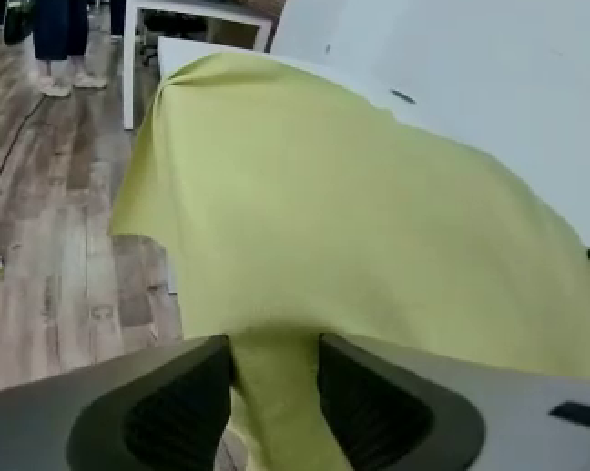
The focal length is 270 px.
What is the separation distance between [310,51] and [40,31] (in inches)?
66.89

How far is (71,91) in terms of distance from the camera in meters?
1.49

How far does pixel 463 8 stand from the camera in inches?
23.30

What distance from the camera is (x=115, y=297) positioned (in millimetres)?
818

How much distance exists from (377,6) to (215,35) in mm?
1995

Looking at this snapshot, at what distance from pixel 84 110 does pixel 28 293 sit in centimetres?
135.0

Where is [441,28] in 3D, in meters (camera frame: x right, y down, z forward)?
(0.475, -0.635, 0.670)

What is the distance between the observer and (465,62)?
0.65 meters

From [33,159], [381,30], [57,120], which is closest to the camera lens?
[381,30]

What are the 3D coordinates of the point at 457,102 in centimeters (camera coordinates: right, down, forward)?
(50.1, -38.8, 71.3)

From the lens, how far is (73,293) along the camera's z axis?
0.76 m

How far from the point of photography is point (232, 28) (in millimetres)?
1828

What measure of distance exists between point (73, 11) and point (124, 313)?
1838 mm

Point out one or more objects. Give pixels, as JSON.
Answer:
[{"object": "cloth", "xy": [372, 211]}]

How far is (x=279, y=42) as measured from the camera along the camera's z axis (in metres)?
1.07

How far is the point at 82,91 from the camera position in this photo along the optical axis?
1.53 meters

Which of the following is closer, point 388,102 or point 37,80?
point 388,102

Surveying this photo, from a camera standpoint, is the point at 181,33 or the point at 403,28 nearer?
the point at 403,28
